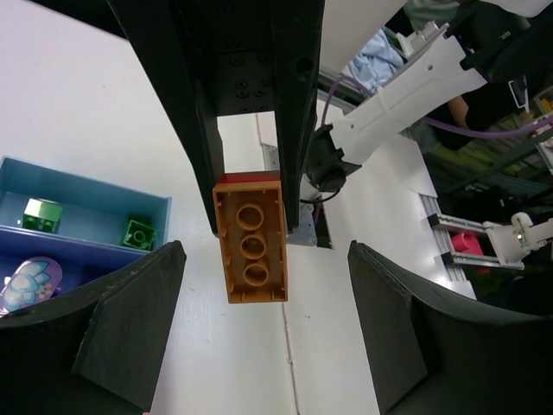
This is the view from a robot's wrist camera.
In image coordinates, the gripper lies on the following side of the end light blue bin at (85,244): right.
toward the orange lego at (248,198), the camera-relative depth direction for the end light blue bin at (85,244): closer
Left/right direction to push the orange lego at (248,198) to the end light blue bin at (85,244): left.
